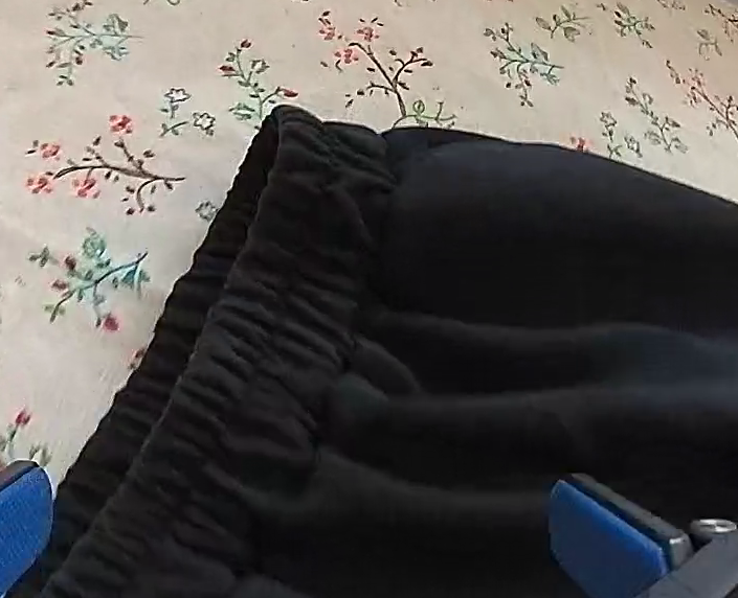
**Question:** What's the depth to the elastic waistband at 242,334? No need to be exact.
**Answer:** 24 cm

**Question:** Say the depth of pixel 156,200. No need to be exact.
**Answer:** 29 cm

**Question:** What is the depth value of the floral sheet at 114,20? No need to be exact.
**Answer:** 32 cm

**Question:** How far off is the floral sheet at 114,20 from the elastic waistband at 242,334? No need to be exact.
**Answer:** 18 cm

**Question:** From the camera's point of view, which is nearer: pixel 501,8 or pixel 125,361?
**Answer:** pixel 125,361

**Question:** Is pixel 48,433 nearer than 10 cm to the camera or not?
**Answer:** no

